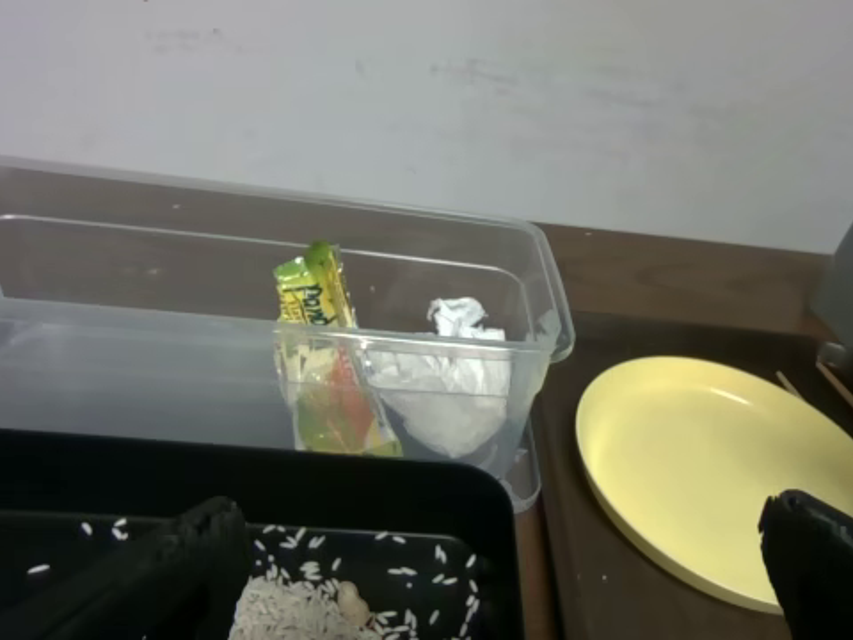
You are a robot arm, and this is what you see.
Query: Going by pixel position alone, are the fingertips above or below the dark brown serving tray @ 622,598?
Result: In the camera image, the fingertips are above the dark brown serving tray @ 622,598.
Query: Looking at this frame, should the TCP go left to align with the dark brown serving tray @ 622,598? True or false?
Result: False
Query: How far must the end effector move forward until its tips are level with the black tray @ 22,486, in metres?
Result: 0.118 metres from the fingertips.
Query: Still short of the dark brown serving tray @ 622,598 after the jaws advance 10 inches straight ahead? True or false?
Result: False
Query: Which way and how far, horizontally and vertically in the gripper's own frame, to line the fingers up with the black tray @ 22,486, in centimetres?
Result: Shift 20.6 centimetres left and 10.0 centimetres down.
